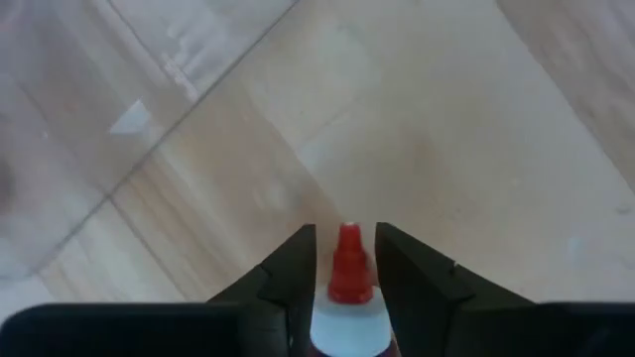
Please find the distance between the red nozzle at [349, 263] and the gripper's fingertips. Use cm. Tell me briefly. Answer: Measured at the fingertips, my distance to the red nozzle at [349, 263] is 1.1 cm.
